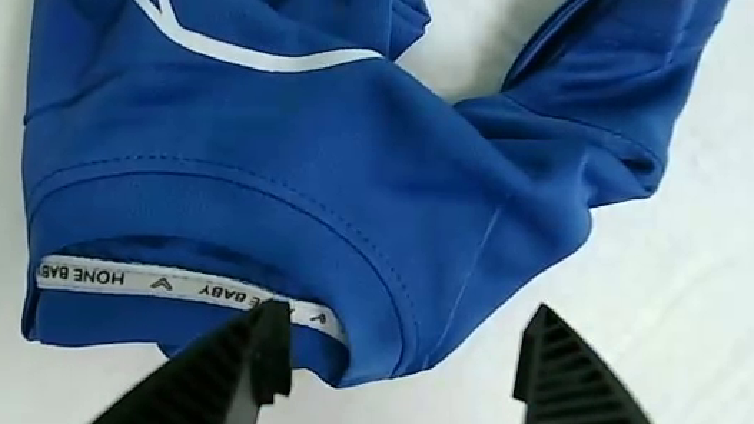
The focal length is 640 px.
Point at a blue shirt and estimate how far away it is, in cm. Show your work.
Pixel: (292, 159)
Edges: (27, 86), (659, 180)
Apparent size = √((659 - 27)² + (180 - 86)²) = 639 px
True size ≈ 17.9 cm
Depth = focal length × true size / apparent size = 640 × 17.9 / 639 = 17.9 cm
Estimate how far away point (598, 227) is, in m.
0.204
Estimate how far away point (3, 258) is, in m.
0.227
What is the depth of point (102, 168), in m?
0.174
